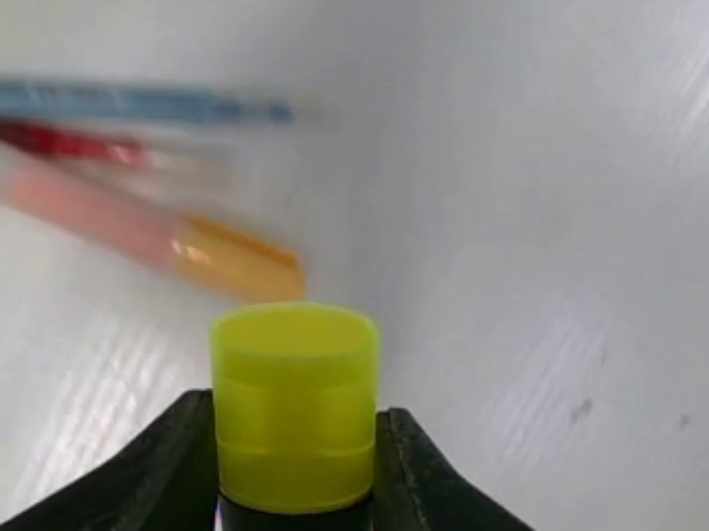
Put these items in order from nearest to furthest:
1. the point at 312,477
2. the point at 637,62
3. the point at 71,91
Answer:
the point at 312,477 → the point at 71,91 → the point at 637,62

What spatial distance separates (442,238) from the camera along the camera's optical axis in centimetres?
30.4

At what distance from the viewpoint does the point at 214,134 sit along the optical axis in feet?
0.951

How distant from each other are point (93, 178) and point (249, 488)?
0.679ft

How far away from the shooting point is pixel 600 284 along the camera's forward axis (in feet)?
1.026

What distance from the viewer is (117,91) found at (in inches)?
11.08

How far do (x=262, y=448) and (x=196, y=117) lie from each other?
191 mm

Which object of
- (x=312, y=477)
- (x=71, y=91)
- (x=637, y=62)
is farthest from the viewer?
(x=637, y=62)

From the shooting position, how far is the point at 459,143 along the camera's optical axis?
30.1cm

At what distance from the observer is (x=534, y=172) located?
30.6 cm

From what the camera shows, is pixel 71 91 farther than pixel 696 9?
No

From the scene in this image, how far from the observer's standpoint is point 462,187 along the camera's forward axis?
30.3 centimetres

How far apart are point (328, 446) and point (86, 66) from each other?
206 mm

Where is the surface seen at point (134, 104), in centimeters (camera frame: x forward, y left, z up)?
(28.3, 7.2, 5.2)

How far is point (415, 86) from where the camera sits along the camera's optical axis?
297mm

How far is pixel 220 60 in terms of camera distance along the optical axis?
289 millimetres

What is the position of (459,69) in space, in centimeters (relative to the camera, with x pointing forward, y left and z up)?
(29.9, -3.6, 6.6)

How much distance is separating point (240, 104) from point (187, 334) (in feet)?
0.262

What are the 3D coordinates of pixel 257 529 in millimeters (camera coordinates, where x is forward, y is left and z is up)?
(92, 11, -29)

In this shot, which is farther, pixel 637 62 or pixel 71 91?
pixel 637 62

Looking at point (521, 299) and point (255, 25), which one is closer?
point (255, 25)

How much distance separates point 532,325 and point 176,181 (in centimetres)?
13.5
